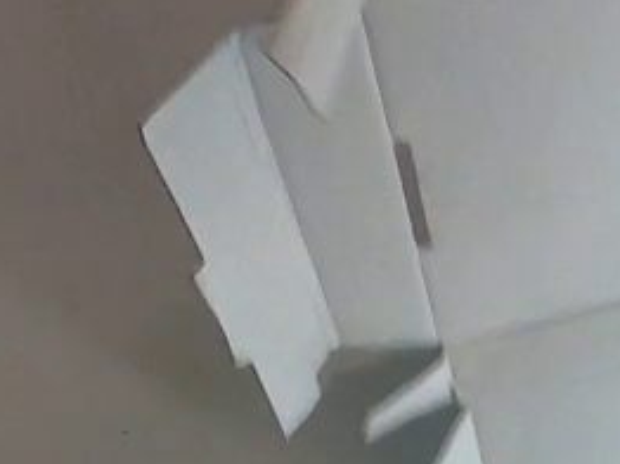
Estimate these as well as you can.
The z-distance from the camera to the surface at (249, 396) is 0.431 m.
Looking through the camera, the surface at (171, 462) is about 0.419 m away.
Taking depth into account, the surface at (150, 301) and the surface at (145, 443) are 0.062 m apart.
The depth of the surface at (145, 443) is 0.418 m.
